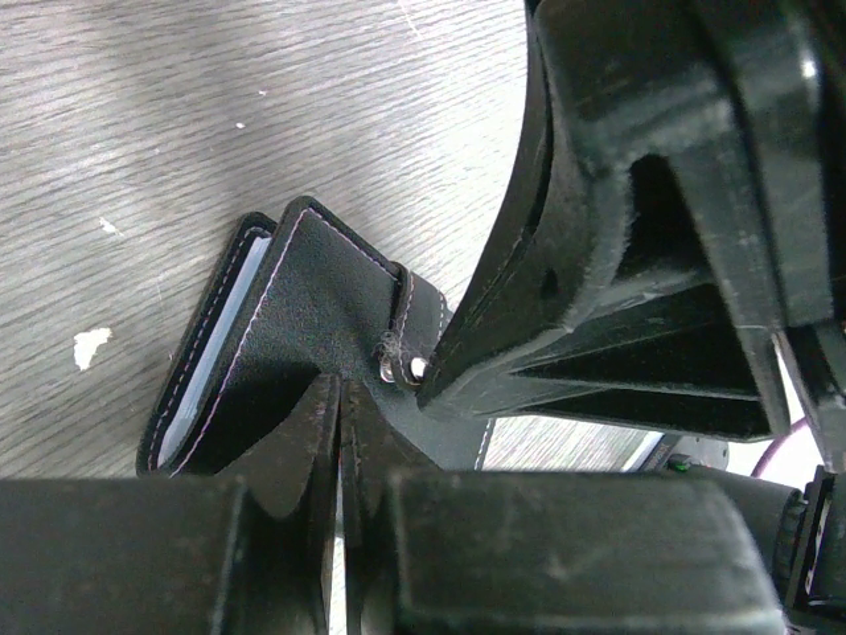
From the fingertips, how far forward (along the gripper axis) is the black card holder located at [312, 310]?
0.012 meters
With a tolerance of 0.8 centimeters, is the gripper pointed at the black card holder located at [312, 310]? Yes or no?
no
